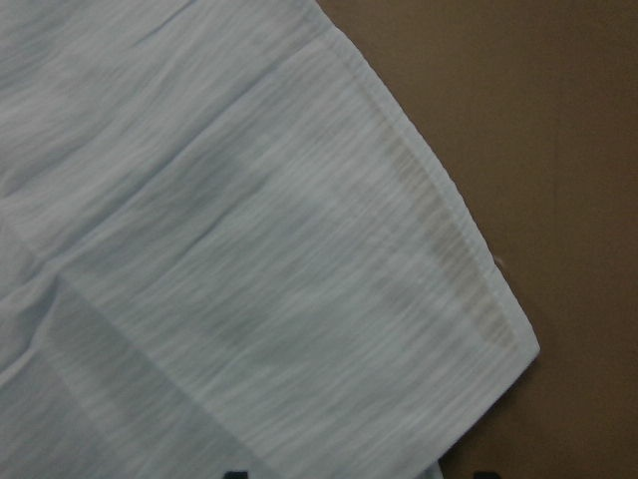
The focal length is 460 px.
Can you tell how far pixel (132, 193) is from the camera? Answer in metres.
Roughly 0.194 metres.
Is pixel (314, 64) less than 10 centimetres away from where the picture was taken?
no
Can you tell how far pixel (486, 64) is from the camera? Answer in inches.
Roughly 7.5 inches.
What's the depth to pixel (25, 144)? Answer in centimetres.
I'd estimate 20.5 centimetres.
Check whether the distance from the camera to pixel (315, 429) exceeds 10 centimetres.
yes
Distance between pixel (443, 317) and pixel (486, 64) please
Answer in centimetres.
It comes to 10.6 centimetres.
